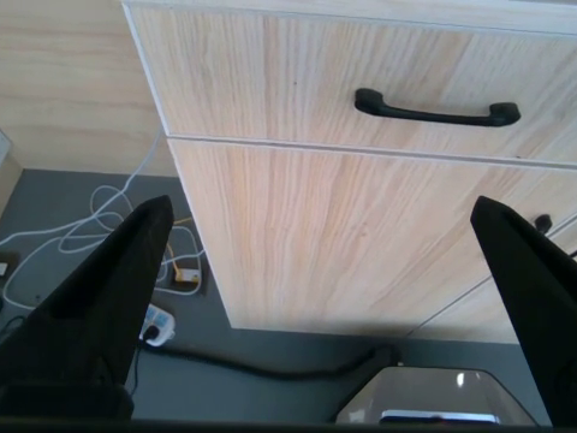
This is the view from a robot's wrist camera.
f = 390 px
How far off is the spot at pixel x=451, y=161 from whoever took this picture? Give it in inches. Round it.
14 inches
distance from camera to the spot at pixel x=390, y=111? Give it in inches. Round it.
11 inches
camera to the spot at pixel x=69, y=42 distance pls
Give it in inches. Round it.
32 inches
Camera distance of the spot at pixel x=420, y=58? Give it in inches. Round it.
10 inches
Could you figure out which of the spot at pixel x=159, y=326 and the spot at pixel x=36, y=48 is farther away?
the spot at pixel x=159, y=326
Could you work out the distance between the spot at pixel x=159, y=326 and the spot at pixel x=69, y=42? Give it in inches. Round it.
26 inches
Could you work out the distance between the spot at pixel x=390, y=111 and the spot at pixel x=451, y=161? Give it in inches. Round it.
4 inches
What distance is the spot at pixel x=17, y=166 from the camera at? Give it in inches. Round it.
45 inches
